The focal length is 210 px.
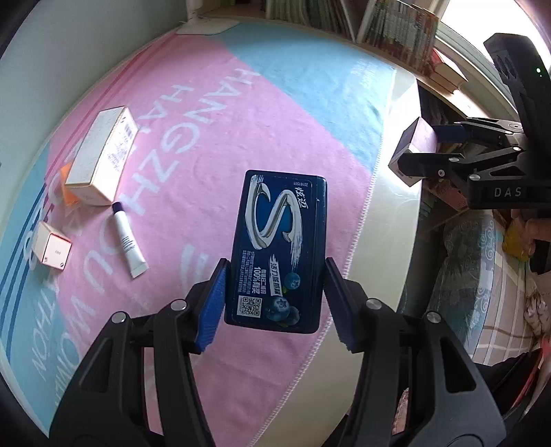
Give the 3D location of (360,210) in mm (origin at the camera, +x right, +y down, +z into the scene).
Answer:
(87, -5, 207)

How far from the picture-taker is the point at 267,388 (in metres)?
0.14

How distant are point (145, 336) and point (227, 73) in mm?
351

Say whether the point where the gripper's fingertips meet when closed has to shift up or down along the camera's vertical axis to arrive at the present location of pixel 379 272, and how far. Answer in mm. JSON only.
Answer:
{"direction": "down", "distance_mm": 22}

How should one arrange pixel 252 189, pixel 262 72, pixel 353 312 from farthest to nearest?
1. pixel 262 72
2. pixel 252 189
3. pixel 353 312

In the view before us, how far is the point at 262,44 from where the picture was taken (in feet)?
1.08

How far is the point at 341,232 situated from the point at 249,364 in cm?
14.8

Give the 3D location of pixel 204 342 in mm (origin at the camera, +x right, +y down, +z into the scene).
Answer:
(-27, 47, 66)

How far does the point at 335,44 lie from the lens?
35.6 centimetres

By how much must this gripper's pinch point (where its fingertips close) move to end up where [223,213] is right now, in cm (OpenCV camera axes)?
(-4.9, -3.7, 6.5)

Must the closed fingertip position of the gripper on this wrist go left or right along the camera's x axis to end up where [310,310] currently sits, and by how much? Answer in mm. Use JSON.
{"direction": "right", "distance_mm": 18}

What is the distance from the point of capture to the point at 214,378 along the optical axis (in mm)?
140

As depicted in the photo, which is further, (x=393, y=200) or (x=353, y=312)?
(x=393, y=200)

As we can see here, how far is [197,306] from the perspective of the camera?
0.245ft

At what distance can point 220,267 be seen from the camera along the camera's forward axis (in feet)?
0.34

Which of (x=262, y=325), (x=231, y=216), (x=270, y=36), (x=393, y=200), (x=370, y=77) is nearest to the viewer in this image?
(x=262, y=325)

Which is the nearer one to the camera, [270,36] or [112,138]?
[112,138]

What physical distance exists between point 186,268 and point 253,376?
0.11 meters

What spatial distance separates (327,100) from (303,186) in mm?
214

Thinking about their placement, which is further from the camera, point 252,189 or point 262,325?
point 252,189

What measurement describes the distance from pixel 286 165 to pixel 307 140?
44 millimetres

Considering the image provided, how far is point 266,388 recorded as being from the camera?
0.14 metres

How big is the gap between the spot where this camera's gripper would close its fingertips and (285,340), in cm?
7.7

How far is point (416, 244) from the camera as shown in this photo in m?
1.00

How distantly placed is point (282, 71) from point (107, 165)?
28.6 cm

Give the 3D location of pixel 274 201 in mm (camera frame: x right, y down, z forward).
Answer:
(-1, -8, 119)

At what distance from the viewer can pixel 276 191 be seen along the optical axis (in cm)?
12.1
